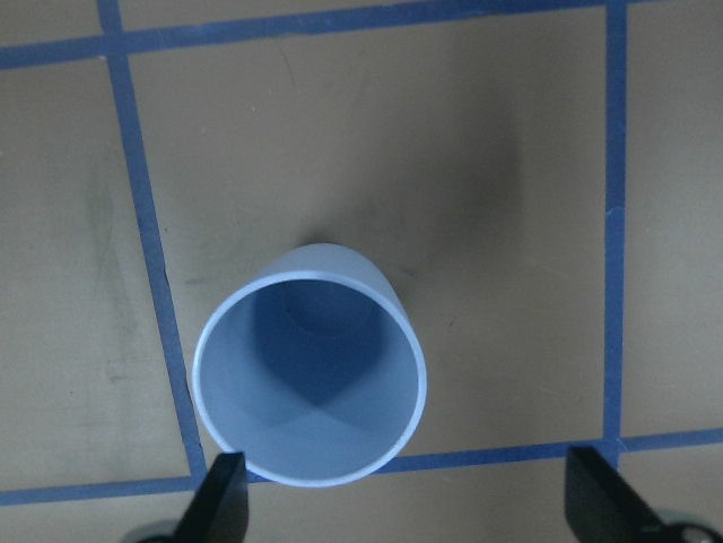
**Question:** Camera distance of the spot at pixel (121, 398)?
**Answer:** 11.4 inches

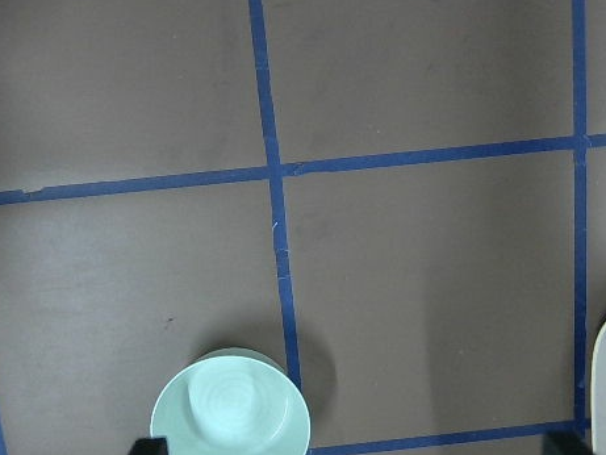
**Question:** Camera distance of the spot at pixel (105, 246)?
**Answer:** 18.6 inches

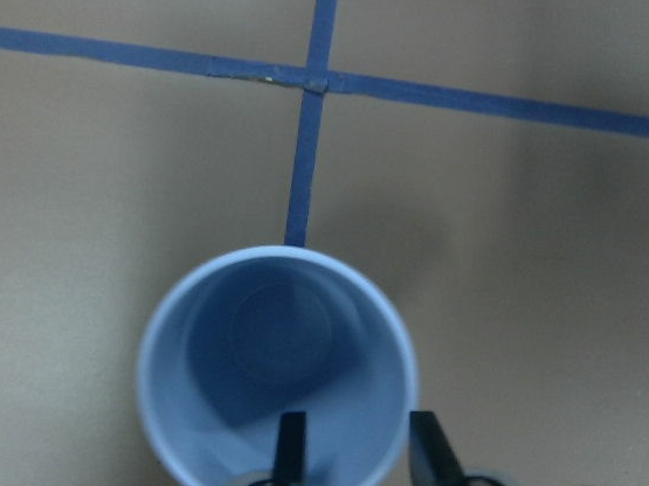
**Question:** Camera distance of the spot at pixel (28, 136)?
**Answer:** 10.7 inches

